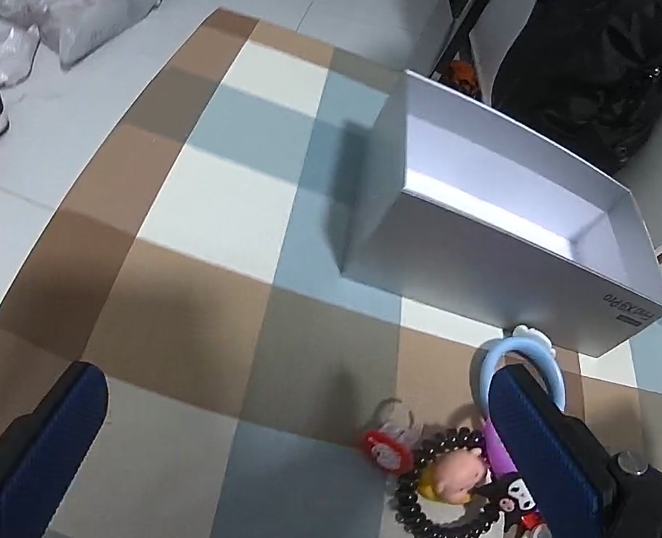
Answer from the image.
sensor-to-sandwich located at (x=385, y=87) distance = Not found
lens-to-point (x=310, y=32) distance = 114.6cm
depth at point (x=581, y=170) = 25.2cm
